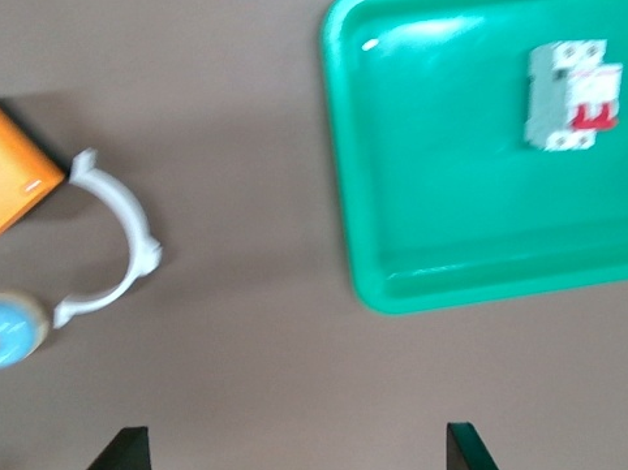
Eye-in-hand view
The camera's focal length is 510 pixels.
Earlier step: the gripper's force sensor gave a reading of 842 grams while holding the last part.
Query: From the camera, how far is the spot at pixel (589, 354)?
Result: 19.3 inches
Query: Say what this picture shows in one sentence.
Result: It shows a robot gripper's view of a tabletop with a few loose objects on the left and a tray containing a small electrical switch on the right.
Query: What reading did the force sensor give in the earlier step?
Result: 842 grams
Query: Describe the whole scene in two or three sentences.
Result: A green tray holding a white circuit breaker with red switches sits at the upper right of a grey-brown surface. On the left are a curved white plastic piece, part of an orange object with a dark side, and a round item with a blue centre. Two dark gripper tips show at the bottom edge.
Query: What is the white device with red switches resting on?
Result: It is resting in the green tray.
